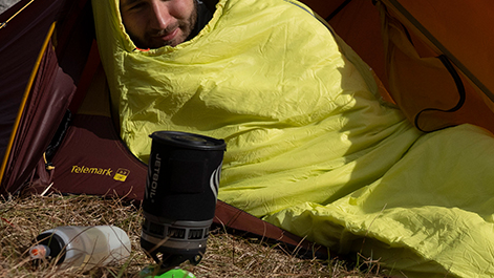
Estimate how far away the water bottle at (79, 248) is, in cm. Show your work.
Endpoints: (29, 248), (131, 247)
Physical span ≈ 29.6 cm
Apparent span = √((131 - 29)² + (248 - 247)²) = 102 px
Focal length ≈ 810 px
Distance from the camera = focal length × physical span / apparent span = 810 × 29.6 / 102 = 235.1 cm
